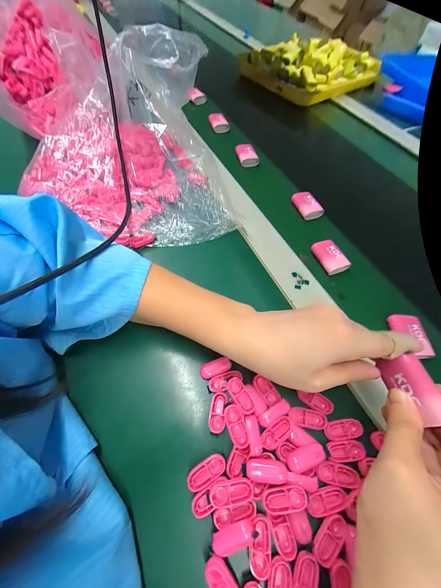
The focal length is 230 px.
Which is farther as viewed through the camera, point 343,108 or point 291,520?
point 343,108

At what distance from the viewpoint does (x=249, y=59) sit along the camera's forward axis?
626mm

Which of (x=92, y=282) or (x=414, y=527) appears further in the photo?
(x=92, y=282)

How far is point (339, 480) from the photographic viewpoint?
19.2 cm

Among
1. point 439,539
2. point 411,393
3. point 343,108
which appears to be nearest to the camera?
point 439,539

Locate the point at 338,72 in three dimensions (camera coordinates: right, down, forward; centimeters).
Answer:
(32.6, -61.1, 62.3)

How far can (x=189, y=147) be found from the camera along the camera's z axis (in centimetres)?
33.9

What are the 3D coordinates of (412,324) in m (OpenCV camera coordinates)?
(0.225, 0.035, 0.265)

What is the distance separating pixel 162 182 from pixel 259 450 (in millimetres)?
368

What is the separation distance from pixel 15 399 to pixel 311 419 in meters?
0.249

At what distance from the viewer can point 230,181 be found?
0.372 metres

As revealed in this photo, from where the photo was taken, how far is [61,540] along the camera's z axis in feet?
0.496

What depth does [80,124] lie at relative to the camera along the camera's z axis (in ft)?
1.113

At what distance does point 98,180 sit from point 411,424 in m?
0.440

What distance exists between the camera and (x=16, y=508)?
0.458ft

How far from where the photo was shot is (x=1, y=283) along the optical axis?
16.2cm

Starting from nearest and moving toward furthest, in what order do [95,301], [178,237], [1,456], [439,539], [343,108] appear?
[439,539]
[1,456]
[95,301]
[178,237]
[343,108]

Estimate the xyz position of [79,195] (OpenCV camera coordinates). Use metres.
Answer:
(-0.195, -0.135, 0.312)

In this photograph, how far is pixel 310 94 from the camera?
0.553 m

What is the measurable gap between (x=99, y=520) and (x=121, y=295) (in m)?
0.167

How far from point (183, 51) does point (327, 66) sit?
45.8cm

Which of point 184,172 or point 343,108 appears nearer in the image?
point 184,172

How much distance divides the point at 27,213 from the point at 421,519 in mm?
319
